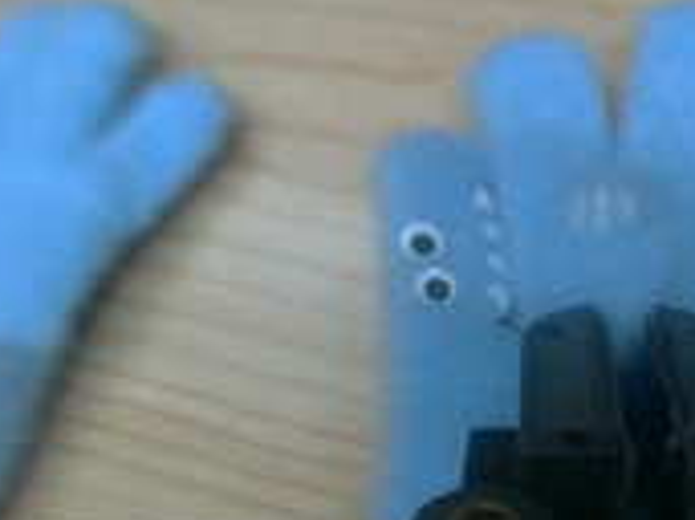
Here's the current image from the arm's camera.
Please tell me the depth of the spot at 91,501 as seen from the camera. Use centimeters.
14.5

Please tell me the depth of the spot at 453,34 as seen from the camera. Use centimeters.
17.0

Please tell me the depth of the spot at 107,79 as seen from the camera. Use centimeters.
17.4

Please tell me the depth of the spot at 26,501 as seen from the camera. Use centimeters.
14.7

